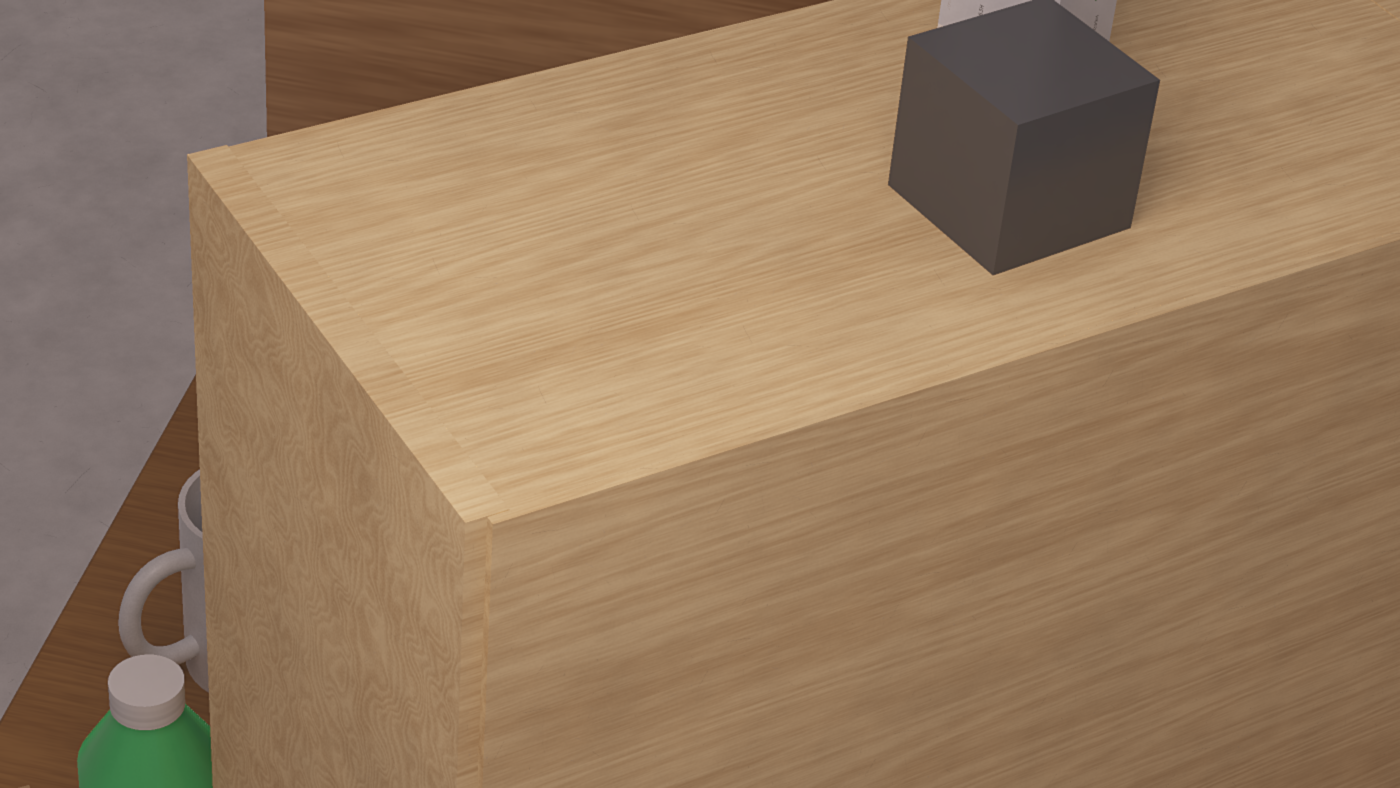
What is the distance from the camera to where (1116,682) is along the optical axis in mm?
1083

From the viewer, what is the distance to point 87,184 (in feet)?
9.453

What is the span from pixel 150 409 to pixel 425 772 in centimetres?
171.7

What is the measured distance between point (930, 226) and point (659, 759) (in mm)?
200

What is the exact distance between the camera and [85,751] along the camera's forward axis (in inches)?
47.43

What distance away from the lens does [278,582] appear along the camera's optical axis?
103.7 cm

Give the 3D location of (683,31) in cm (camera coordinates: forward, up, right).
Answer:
(156.7, 19.1, -0.9)

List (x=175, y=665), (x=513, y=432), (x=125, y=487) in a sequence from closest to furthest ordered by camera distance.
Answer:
(x=513, y=432), (x=175, y=665), (x=125, y=487)

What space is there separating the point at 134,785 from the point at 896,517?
388mm

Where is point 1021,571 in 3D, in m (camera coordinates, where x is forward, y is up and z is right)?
(1.012, -0.061, 0.110)

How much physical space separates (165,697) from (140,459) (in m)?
1.413

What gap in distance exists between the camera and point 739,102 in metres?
1.051

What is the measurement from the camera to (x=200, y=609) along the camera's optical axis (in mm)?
1356

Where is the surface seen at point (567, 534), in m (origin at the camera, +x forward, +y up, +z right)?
(0.882, -0.042, -0.039)

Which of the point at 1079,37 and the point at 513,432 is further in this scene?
the point at 1079,37

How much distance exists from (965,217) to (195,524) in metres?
0.520

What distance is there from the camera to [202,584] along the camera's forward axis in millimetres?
1345

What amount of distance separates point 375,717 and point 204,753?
0.798 ft

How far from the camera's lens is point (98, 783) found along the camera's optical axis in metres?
1.194

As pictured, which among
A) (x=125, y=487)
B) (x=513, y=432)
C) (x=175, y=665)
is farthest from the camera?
(x=125, y=487)

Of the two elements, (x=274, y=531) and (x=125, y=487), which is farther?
(x=125, y=487)

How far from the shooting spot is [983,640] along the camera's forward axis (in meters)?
1.024

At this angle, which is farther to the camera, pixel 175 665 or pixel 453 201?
pixel 175 665
